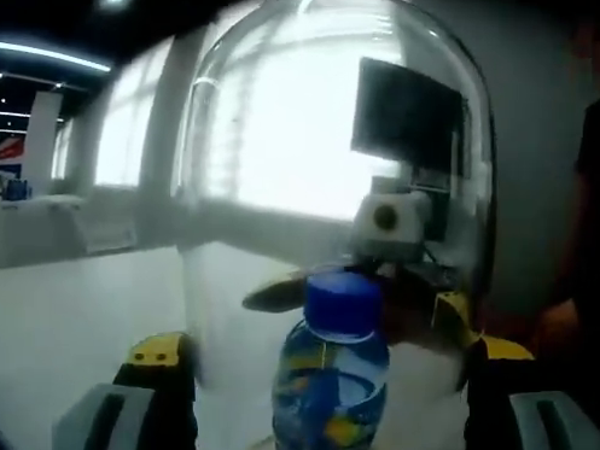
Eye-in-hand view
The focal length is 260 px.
Q: The point at column 219, row 34 — depth in cm?
A: The point at column 219, row 34 sits about 190.1 centimeters away.
Q: Camera distance of the point at column 141, row 282 in cm?
A: Its depth is about 59.1 centimeters.
Q: how far the point at column 193, row 50 from the point at column 141, row 282
In cm, please.
A: Approximately 256.5 centimeters.
Q: What's the depth of the point at column 157, row 288 in this frame in cm?
A: Looks like 58.0 centimeters.
Q: How far from the camera would you say the point at column 180, row 308 is in cm?
A: I'd estimate 50.6 centimeters.
